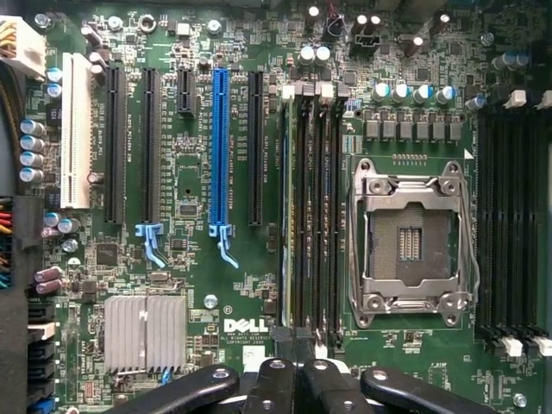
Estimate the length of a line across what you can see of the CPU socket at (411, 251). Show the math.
Real size ≈ 8.5 cm
Opposite edges: (410, 176), (413, 313)
Size in pixels = √((413 - 410)² + (313 - 176)²) = 137 px
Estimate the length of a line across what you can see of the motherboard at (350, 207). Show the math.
Real size ≈ 31.3 cm
Opposite edges: (44, 207), (546, 207)
Size in pixels = 546 - 44 = 502 px
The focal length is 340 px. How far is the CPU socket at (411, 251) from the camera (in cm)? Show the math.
Depth = focal length · real size / size in pixels = 340 · 8.5 / 137 = 21.1 cm
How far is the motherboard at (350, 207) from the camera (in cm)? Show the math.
Depth = focal length · real size / size in pixels = 340 · 31.3 / 502 = 21.2 cm
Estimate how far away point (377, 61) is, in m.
0.21
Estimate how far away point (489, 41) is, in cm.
21.5
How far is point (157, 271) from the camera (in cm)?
20.5
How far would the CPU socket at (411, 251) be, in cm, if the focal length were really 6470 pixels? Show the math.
Depth = focal length · real size / size in pixels = 6470 · 8.5 / 137 = 401.4 cm
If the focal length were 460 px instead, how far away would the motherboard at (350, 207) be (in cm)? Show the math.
Depth = focal length · real size / size in pixels = 460 · 31.3 / 502 = 28.7 cm
